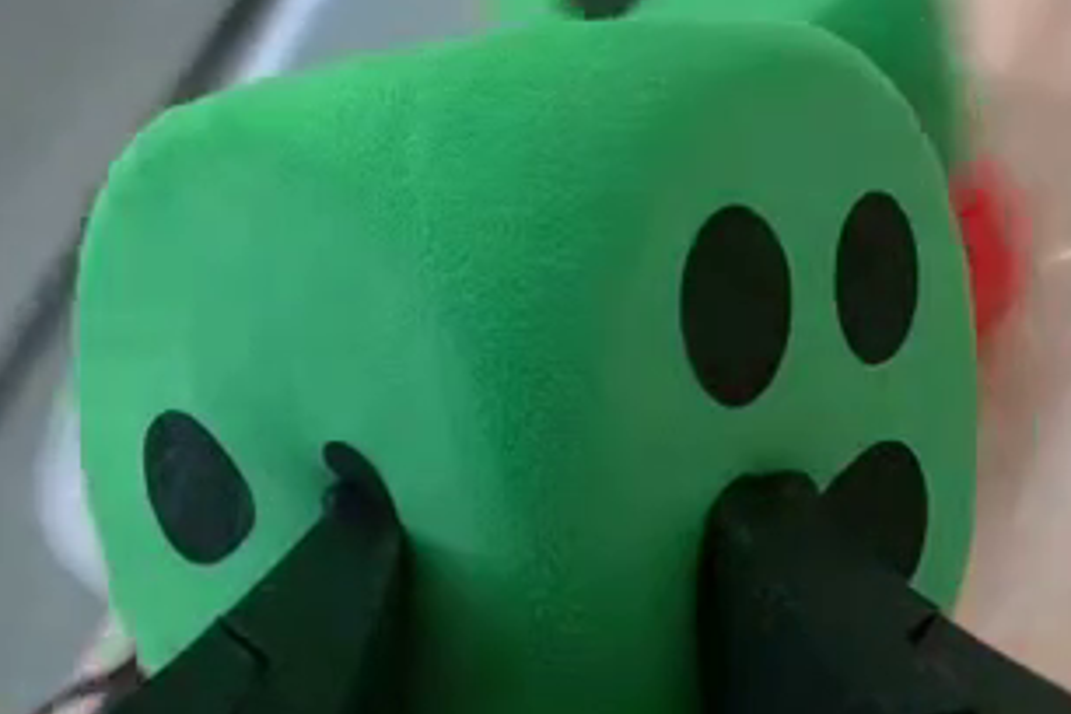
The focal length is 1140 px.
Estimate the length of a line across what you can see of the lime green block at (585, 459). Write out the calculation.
True span ≈ 9.3 cm
Endpoints: (104, 528), (974, 404)
Span in pixels = sqrt((974 - 104)^2 + (528 - 404)^2) = 879 px
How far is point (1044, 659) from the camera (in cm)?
27.8
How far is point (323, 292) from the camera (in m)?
0.09
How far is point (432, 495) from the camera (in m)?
0.09
